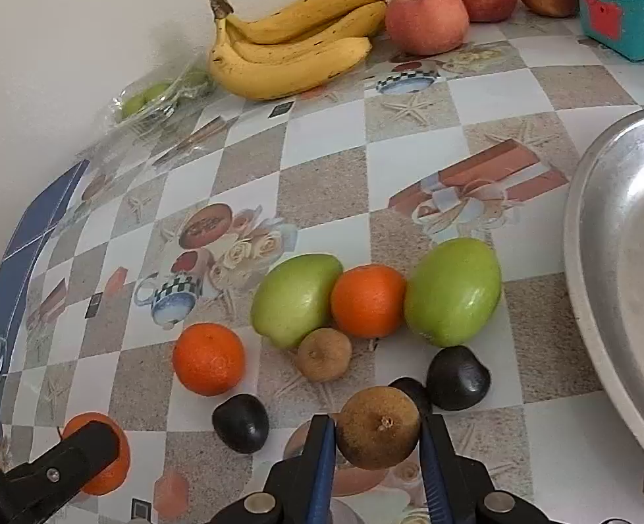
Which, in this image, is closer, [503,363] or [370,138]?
[503,363]

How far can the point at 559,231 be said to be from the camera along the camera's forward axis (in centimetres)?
18.2

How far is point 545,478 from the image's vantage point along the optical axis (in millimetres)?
125

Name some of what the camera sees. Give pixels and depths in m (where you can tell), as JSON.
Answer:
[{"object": "teal box", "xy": [632, 2]}, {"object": "patterned worktop", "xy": [513, 88], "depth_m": 0.252}, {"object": "small brown fruit", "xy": [378, 428], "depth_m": 0.107}, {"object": "steel dish", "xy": [592, 279], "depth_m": 0.142}]

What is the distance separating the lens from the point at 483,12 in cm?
31.2

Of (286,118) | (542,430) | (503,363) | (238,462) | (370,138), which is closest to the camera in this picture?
(542,430)

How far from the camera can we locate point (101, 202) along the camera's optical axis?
1.398ft

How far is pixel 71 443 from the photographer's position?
0.12 m

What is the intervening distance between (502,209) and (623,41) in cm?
21.2

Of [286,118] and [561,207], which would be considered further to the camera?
[286,118]

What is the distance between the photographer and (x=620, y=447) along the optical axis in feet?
0.39

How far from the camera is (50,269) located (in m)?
0.41

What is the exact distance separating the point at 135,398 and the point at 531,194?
10.94 inches

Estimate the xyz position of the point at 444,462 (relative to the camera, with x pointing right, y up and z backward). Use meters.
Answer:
(0.028, -0.046, -0.082)

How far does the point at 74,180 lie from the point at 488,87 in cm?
59.8

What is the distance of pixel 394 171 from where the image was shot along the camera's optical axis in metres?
0.25

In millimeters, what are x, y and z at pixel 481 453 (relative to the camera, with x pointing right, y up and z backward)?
(65, -78, -143)

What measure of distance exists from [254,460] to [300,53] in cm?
34.2
